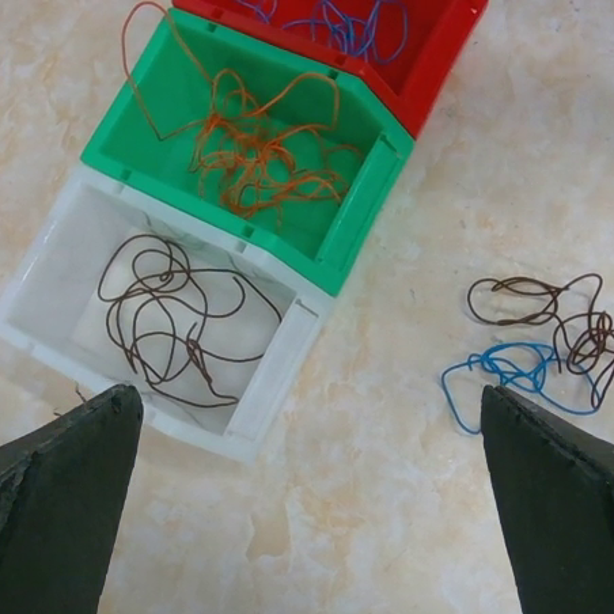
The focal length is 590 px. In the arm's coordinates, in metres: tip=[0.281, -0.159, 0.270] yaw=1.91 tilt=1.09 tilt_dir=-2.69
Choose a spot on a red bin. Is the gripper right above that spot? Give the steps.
Red bin: pixel (405, 80)
Going straight down, the gripper lands at: (383, 433)
Error right in the picture ≈ 0.023 m
Error up in the picture ≈ 0.227 m
Picture right, in the arm's axes = (cos(yaw), sin(yaw)) = (cos(1.91), sin(1.91)) = (-0.333, 0.943)
Picture up, in the arm's axes = (-sin(yaw), cos(yaw)) = (-0.943, -0.333)
Move = error right × picture right + error up × picture up = 0.023 × (-0.333, 0.943) + 0.227 × (-0.943, -0.333) = (-0.222, -0.054) m
Target = tip + move = (0.281, -0.159) + (-0.222, -0.054) = (0.059, -0.213) m
Distance to move = √((-0.222)² + (-0.054)²) = 0.228 m
Lined up (within 0.02 m)? 0.228 ≥ 0.02, so no
